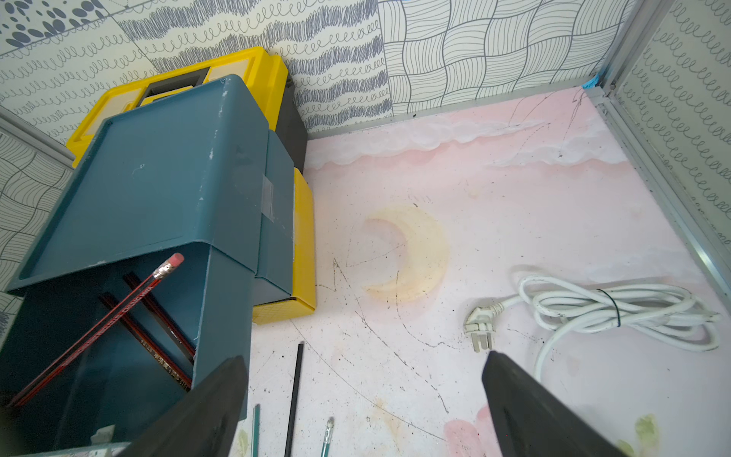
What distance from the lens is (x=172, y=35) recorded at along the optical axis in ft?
1.405

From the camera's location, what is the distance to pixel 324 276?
0.401 metres

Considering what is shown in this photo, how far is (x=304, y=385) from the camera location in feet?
1.098

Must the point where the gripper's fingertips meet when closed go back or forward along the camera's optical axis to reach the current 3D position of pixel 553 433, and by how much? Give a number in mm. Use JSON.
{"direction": "back", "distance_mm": 32}

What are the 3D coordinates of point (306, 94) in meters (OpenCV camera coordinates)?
(-0.111, -0.242, 0.514)

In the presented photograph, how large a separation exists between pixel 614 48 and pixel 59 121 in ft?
3.663

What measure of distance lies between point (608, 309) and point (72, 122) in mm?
1005

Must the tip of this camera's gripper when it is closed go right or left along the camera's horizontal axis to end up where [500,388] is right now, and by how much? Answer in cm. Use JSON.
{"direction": "right", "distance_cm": 4.6}

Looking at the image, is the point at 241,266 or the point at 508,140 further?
the point at 508,140

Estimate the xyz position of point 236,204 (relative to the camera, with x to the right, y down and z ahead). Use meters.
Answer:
(-0.114, -0.016, 0.232)

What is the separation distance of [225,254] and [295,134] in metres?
0.323

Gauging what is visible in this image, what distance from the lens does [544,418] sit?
0.216 ft

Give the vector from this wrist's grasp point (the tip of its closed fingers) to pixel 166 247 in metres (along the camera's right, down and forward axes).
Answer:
(-0.144, -0.034, 0.093)

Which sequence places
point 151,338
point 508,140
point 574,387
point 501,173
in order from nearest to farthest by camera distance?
point 151,338 < point 574,387 < point 501,173 < point 508,140

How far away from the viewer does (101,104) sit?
1.474ft

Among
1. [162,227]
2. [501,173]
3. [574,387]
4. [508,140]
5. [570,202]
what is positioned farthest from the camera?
[508,140]

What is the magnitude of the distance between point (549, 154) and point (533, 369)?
0.993 ft

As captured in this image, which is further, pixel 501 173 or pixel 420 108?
pixel 420 108

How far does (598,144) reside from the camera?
15.57 inches

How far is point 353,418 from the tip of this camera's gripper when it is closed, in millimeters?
268

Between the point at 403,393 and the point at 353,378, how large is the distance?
0.209 ft

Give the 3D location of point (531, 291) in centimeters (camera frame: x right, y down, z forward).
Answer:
(21.2, 7.9, 31.9)

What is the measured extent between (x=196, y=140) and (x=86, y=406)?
0.240 m

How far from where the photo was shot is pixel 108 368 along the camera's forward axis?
0.774 feet

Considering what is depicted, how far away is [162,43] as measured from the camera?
43.8 cm

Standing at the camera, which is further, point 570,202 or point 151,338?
point 570,202

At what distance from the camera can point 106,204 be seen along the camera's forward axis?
23.6cm
